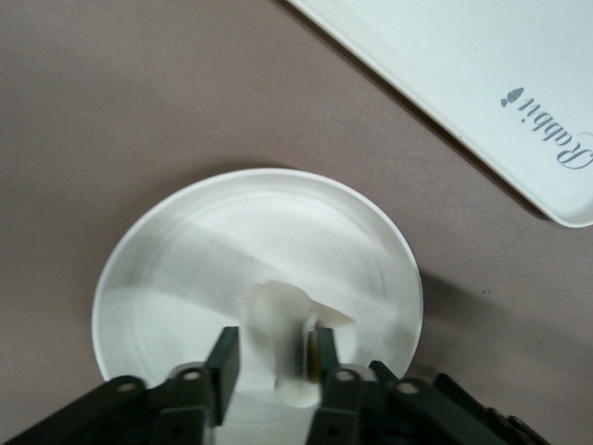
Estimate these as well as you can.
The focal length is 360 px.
Quick check: the tray at (463, 66) or the pale bun at (278, 334), which is closer to the claw?
the pale bun
State whether the plate at (214, 240) appears left or right of the gripper.
left
Approach-axis distance from fingertips to the plate at (214, 240), please.
52 millimeters
